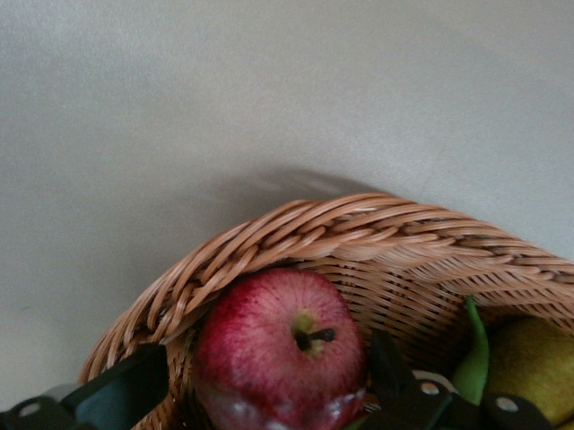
Putting the pear and the apple in a lunchbox without changing their sideways order in the image, on which side does the pear end up: left or right? Answer: Right.
If the robot visits the apple first and then the pear, which way does it travel between them, right or left? Answer: Right.
